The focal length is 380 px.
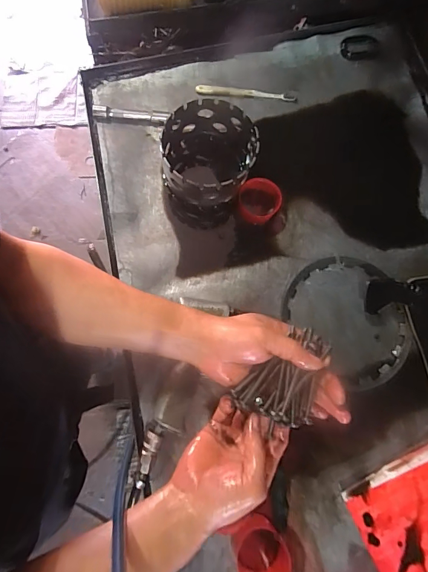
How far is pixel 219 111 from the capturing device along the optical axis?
0.55 metres

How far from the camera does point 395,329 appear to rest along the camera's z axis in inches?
25.23

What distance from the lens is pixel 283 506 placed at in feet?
1.99

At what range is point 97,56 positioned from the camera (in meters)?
0.62

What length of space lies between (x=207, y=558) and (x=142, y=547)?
22.8 cm

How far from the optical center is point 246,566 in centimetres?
59.3

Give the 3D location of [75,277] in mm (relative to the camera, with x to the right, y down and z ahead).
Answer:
(-156, -15, 409)

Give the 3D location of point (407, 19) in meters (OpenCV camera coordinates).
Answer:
(0.339, -0.473, 0.614)

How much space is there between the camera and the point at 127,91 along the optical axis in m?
0.63

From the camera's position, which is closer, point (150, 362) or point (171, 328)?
point (171, 328)

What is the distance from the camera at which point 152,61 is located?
0.62 metres

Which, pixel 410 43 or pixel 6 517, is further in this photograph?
pixel 410 43

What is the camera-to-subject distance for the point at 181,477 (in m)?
0.44

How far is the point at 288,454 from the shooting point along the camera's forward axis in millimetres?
619

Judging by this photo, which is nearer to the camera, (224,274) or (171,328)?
(171,328)

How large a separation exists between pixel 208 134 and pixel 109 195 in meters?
0.20

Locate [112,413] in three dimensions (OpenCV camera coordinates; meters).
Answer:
(-0.348, 0.389, 1.323)

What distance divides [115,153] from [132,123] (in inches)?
2.74

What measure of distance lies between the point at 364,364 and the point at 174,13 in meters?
0.67

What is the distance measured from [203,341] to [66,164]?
1320mm

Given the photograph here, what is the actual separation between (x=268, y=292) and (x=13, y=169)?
1364 mm

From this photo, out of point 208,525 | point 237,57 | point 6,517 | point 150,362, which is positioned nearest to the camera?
point 6,517

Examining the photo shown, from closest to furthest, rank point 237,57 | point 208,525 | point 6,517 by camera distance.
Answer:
point 6,517 < point 208,525 < point 237,57
